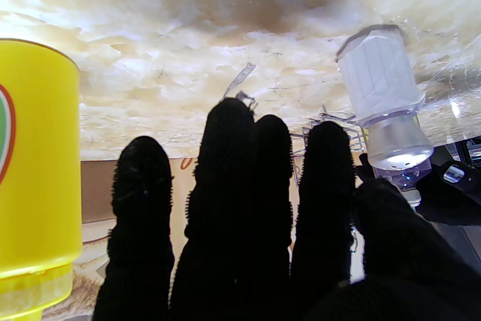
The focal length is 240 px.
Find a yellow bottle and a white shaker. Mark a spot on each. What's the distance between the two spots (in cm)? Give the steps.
Yellow bottle: at (32, 156), depth: about 11.8 cm
White shaker: at (385, 97), depth: about 15.2 cm
Difference across the image: about 19.3 cm
Depth difference = 15.2 - 11.8 = 3.4 cm
Straight-line distance = sqrt(difference across the image^2 + depth difference^2) = sqrt(19.3^2 + 3.4^2) = 19.6 cm
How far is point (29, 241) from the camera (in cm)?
10.9
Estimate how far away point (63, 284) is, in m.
0.119
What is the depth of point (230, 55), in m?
0.168
